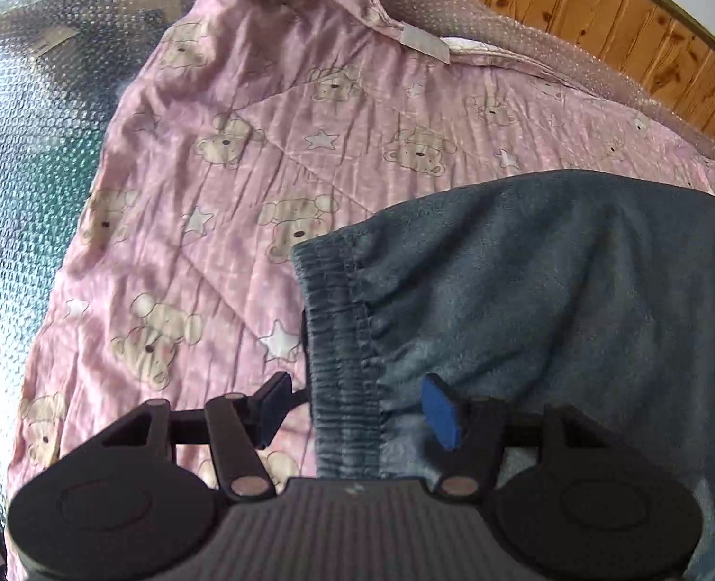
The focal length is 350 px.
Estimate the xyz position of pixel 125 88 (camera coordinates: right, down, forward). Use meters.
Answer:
(-0.232, -0.205, 0.258)

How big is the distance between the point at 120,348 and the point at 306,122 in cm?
23.9

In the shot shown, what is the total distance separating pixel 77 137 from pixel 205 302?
250mm

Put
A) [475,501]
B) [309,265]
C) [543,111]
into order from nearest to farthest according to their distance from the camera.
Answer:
[475,501] → [309,265] → [543,111]

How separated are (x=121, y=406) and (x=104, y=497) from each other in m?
0.170

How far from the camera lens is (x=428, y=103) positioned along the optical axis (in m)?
0.321

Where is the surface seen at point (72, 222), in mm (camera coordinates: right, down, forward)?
(-252, -62, 236)

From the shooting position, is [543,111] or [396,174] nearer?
[396,174]

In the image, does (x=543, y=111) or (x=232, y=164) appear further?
(x=543, y=111)

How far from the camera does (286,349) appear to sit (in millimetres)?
204

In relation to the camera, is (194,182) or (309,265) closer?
(309,265)

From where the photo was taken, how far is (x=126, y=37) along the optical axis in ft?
0.875

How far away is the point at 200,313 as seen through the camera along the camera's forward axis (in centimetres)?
21.1

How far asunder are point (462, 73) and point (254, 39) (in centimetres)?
23.3

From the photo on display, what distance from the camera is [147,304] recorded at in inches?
8.23

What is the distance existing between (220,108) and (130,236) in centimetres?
14.3

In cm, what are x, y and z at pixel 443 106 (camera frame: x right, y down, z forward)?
(8.7, -18.7, 32.0)

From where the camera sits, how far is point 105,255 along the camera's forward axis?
22.3 centimetres

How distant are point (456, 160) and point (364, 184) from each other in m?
0.088

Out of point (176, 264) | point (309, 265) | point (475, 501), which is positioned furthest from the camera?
point (176, 264)

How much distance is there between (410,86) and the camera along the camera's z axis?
1.076 ft

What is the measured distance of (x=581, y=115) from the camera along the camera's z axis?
0.346 m

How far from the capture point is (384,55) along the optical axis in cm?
32.6
